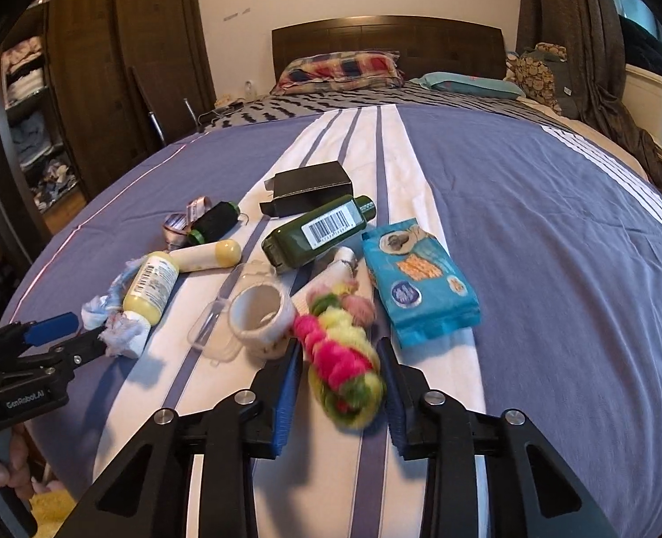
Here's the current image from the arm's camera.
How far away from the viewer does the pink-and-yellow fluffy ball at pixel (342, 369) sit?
9.3 centimetres.
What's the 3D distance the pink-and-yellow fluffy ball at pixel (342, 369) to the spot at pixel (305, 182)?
19.4 centimetres.
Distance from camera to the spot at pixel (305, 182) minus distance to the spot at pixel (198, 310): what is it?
7.7 centimetres.
